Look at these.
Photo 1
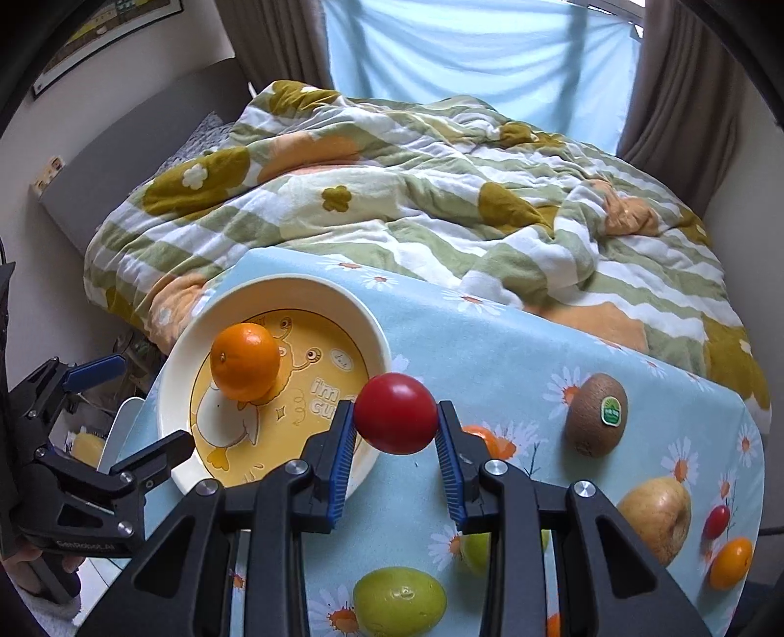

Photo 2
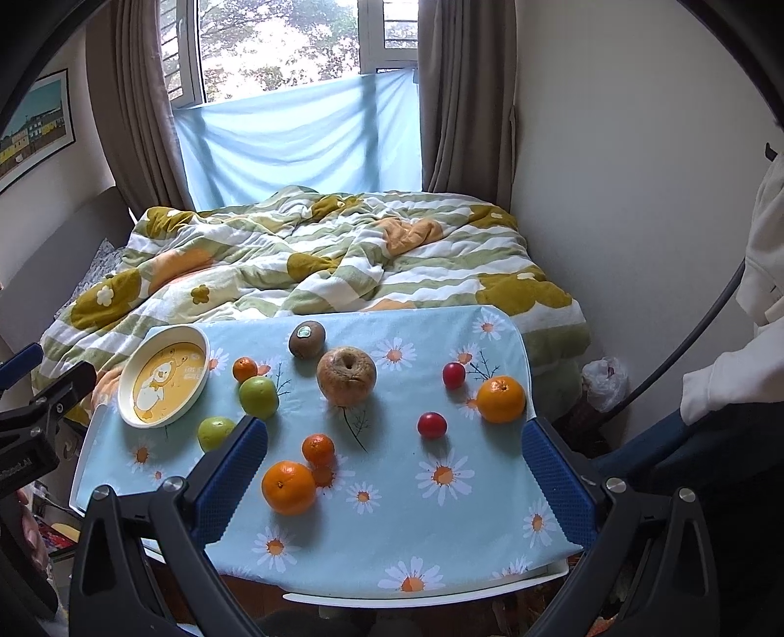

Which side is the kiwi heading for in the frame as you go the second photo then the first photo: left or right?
right
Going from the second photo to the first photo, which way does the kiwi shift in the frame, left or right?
right
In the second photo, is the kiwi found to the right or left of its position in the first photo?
left
